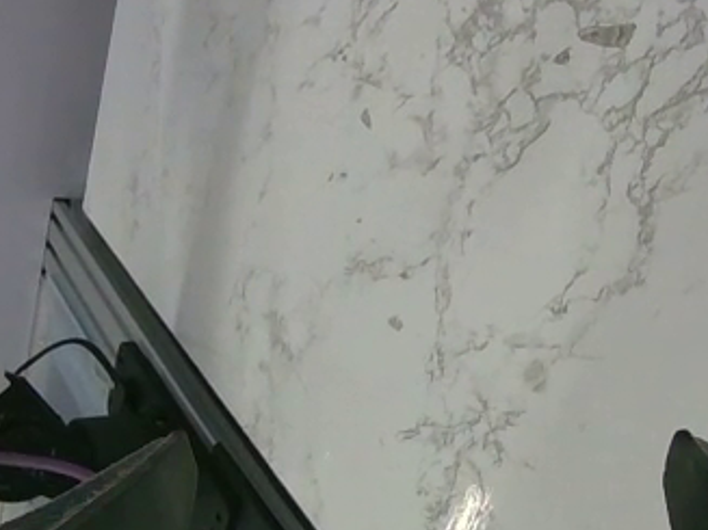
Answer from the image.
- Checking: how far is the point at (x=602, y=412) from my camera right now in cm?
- roughly 31.2 cm
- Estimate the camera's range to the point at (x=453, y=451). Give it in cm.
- roughly 37.9 cm
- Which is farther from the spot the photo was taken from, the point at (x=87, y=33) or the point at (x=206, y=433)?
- the point at (x=87, y=33)
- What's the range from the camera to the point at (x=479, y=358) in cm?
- roughly 36.7 cm
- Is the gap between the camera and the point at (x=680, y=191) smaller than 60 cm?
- yep
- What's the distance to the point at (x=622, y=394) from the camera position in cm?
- roughly 30.5 cm
